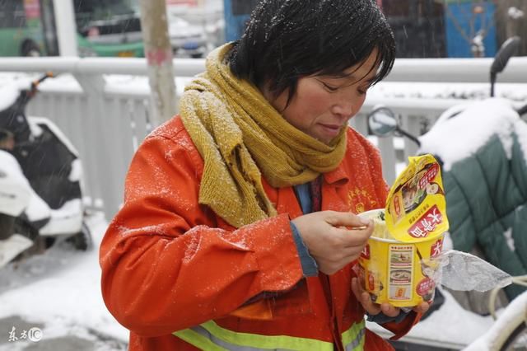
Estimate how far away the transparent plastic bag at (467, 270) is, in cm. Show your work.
Edges: (438, 259), (512, 283)
Actual span ≈ 18.2 cm
Span in pixels = √((512 − 438)² + (283 − 259)²) = 78 px
Focal length ≈ 720 px
Depth = focal length × actual span / span in pixels = 720 × 18.2 / 78 = 168.0 cm
